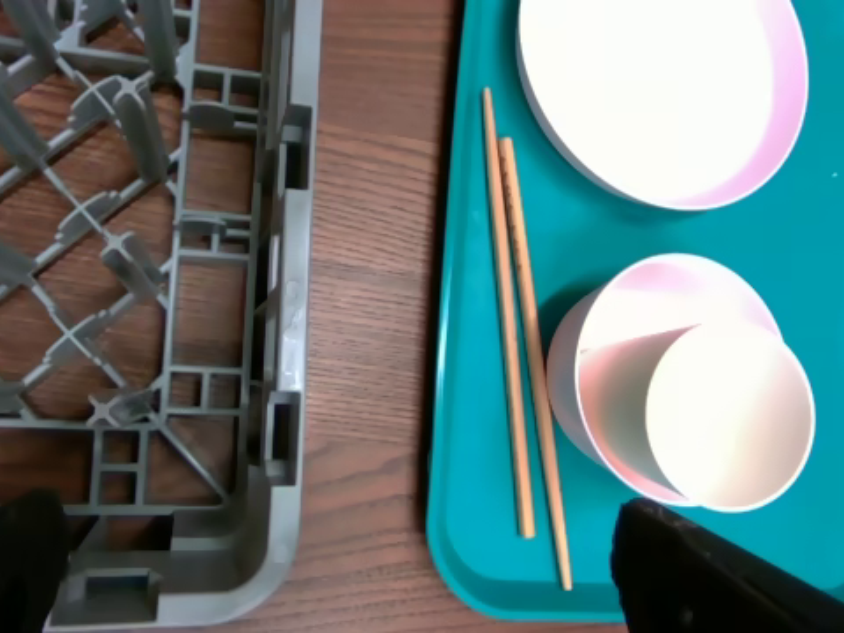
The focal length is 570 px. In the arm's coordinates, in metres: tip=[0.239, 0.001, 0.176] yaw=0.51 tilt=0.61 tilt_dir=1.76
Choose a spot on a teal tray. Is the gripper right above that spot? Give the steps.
Teal tray: pixel (807, 238)
Going straight down, the gripper lands at: (279, 454)
Gap right in the image ≈ 0.338 m
Gap up in the image ≈ 0.116 m
Image right, in the arm's axes = (cos(yaw), sin(yaw)) = (cos(0.51), sin(0.51)) = (0.873, 0.488)
Image up, in the arm's axes = (-sin(yaw), cos(yaw)) = (-0.488, 0.873)
Move = gap right × image right + gap up × image up = 0.338 × (0.873, 0.488) + 0.116 × (-0.488, 0.873) = (0.238, 0.266) m
Target = tip + move = (0.239, 0.001) + (0.238, 0.266) = (0.477, 0.267) m
Distance to move = √(0.238² + 0.266²) = 0.357 m
Lined up (within 0.02 m)? 0.357 ≥ 0.02, so no
